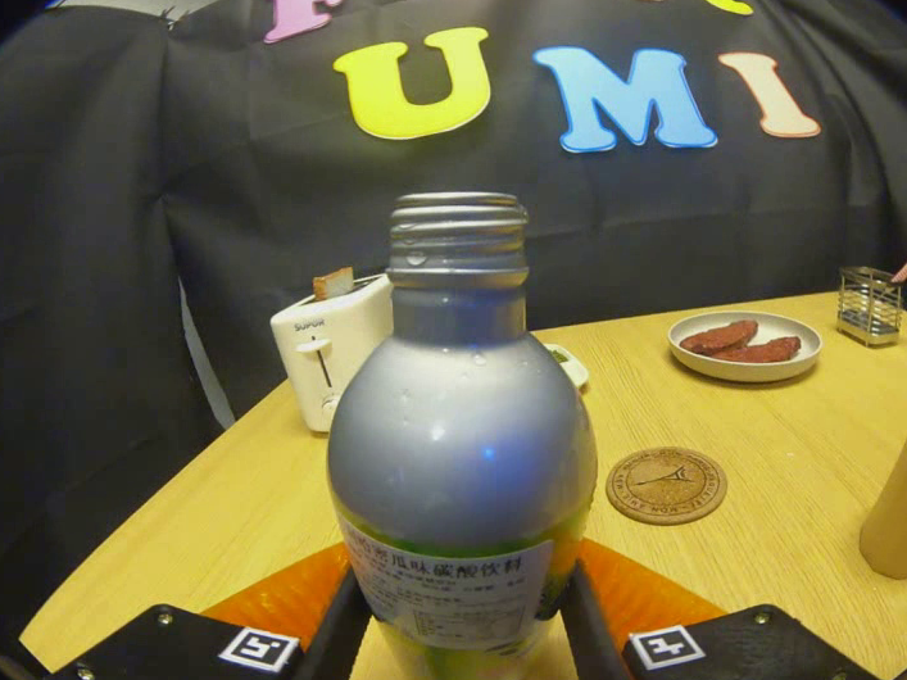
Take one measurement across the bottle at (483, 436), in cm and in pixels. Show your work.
Real size ≈ 5.8 cm
Opposite edges: (328, 476), (586, 411)
Size in pixels = √((586 - 328)² + (476 - 411)²) = 266 px
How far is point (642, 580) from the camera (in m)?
0.10
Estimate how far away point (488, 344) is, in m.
0.08
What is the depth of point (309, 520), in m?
0.29
